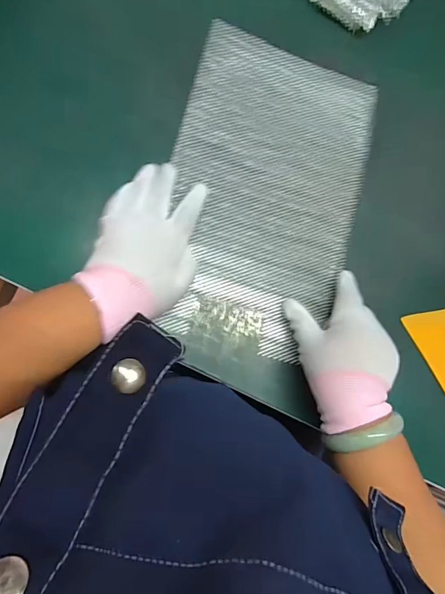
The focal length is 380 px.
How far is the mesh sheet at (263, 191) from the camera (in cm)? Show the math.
Edges: (293, 55), (225, 351)
Physical span ~ 32.1 cm
Span in pixels = sqrt((293 - 225)**2 + (351 - 55)**2) = 304 px
Depth = focal length * physical span / span in pixels = 380 * 32.1 / 304 = 40.1 cm
